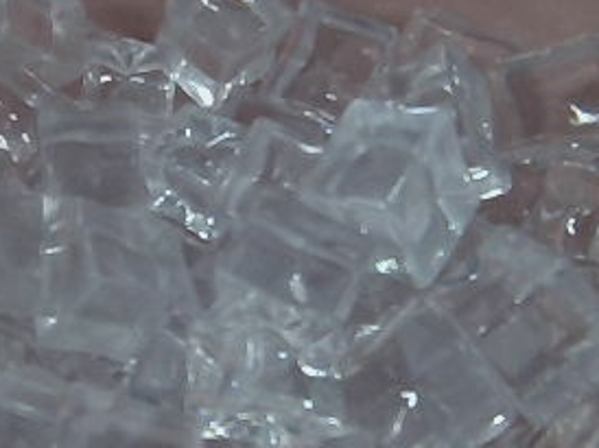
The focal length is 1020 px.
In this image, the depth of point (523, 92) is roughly 0.21 m.
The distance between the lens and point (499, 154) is 0.20 m.
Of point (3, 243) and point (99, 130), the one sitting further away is point (99, 130).
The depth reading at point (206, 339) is 0.16 m.
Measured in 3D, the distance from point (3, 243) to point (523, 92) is 0.10 m.
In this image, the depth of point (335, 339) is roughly 0.17 m.
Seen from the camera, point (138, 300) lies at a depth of 0.18 m.
